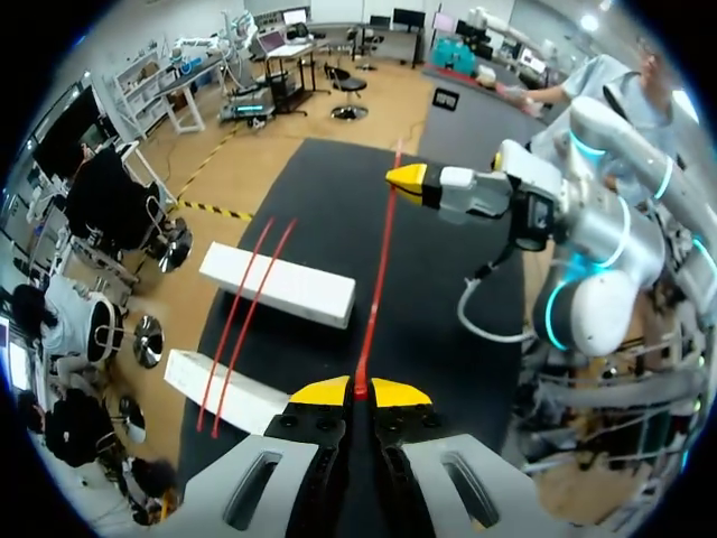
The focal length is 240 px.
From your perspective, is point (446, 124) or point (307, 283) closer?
point (307, 283)

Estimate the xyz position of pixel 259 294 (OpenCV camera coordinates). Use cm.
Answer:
(-16.5, 2.8, 34.9)

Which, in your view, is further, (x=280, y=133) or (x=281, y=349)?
(x=280, y=133)

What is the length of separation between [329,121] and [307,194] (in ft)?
6.211

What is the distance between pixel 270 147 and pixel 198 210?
32.42 inches

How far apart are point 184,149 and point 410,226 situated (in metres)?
2.843

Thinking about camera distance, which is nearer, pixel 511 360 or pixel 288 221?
pixel 511 360

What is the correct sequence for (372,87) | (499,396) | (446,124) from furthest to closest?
(372,87)
(446,124)
(499,396)

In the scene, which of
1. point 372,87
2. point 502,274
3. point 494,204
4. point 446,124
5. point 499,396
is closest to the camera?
point 494,204

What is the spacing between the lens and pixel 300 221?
1.737 ft

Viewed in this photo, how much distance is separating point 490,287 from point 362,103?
2540 millimetres

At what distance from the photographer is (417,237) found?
53.0 cm

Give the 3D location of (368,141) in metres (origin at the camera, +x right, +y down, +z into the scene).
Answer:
(0.036, -1.161, 1.813)

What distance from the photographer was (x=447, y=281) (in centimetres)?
49.1

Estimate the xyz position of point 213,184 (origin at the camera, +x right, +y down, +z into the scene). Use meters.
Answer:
(-1.257, -0.771, 1.588)

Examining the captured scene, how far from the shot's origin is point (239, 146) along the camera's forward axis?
1781 millimetres

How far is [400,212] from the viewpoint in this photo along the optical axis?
55.4cm

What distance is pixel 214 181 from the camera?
1601 mm

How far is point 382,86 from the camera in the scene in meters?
2.384

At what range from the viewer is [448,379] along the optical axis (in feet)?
1.356

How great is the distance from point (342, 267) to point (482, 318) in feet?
1.054

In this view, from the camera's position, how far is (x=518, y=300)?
48.2 centimetres

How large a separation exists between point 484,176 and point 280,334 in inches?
16.56
